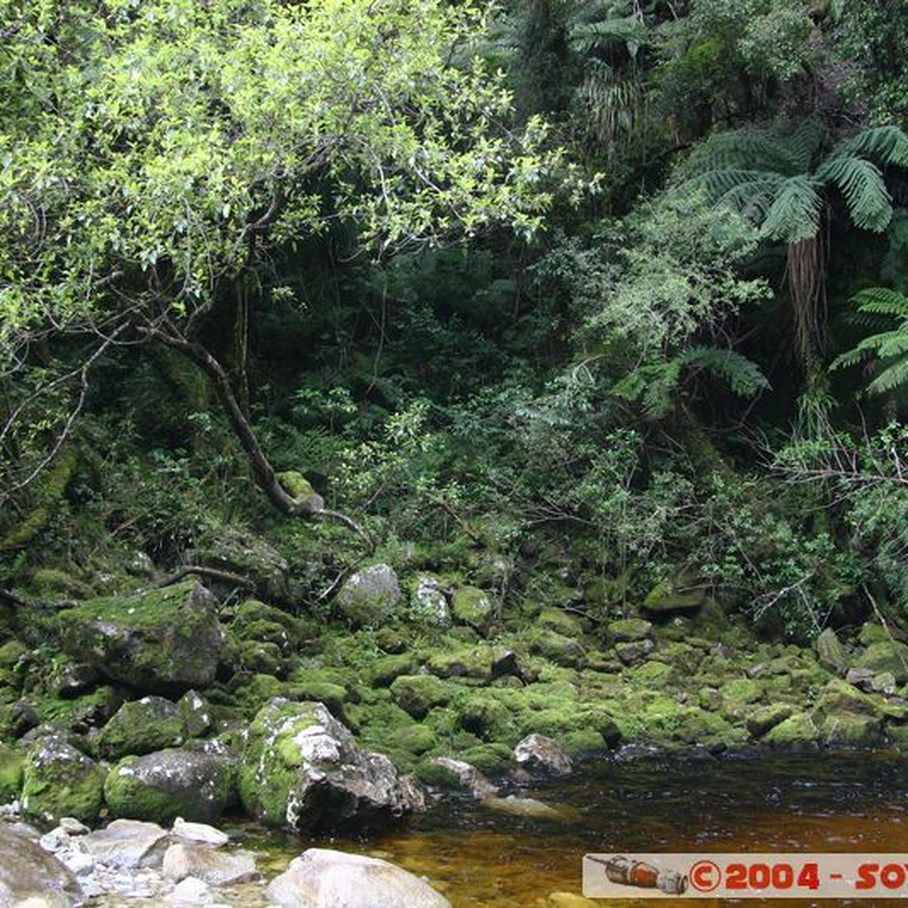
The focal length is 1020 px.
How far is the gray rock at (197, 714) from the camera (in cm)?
637.9
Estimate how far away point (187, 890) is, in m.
4.484
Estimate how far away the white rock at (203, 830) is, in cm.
527.0
